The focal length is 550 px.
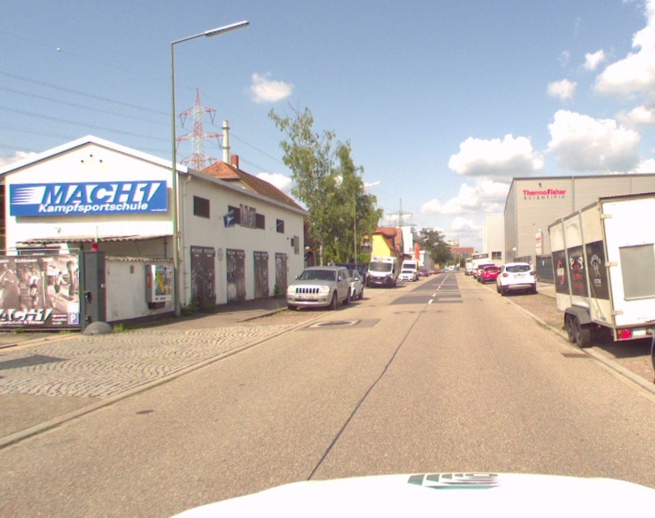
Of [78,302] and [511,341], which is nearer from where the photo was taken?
[511,341]

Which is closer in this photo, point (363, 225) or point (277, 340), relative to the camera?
point (277, 340)

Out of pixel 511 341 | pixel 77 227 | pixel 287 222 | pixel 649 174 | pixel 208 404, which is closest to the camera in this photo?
pixel 208 404

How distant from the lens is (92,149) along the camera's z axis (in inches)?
765

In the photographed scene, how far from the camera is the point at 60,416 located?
740 cm

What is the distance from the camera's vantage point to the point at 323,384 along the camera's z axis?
7.80m

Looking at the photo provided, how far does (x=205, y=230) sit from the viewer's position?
67.7 feet

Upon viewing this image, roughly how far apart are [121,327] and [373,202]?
37559 mm

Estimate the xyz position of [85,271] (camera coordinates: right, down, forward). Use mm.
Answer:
(-5588, 312, 14885)

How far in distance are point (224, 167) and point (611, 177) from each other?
3790 centimetres

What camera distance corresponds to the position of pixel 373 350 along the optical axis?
10717 mm

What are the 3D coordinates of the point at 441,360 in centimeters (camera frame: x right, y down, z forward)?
(195, 169, 906)

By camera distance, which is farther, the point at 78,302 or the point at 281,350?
the point at 78,302

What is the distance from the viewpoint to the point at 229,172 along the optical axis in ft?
141

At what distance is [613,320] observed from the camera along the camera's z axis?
27.3 feet

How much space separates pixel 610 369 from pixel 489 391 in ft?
8.27

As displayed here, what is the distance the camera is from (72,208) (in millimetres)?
19351

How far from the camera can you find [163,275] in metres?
17.7

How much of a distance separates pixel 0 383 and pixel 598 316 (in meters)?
9.61

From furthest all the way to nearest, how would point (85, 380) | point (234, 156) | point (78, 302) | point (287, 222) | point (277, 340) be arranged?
1. point (234, 156)
2. point (287, 222)
3. point (78, 302)
4. point (277, 340)
5. point (85, 380)

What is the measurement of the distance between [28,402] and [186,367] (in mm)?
2866

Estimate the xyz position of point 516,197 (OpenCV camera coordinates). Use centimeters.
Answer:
(2017, -644, 5577)

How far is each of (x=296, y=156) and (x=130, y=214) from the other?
860 inches
